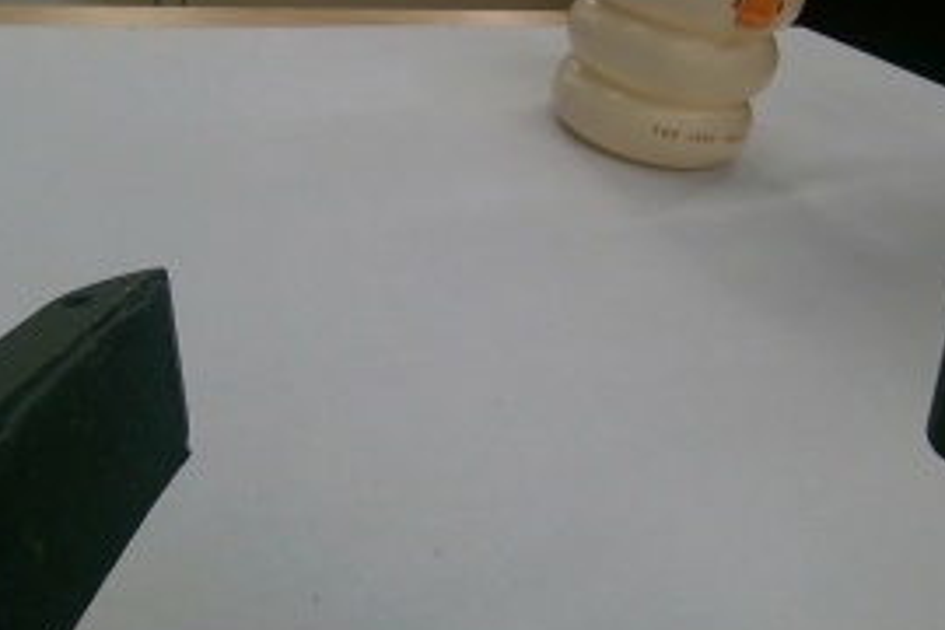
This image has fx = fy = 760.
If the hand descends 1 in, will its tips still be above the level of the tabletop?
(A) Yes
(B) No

A

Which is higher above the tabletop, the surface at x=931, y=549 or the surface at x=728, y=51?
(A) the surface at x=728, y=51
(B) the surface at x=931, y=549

A

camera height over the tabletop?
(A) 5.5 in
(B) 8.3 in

A

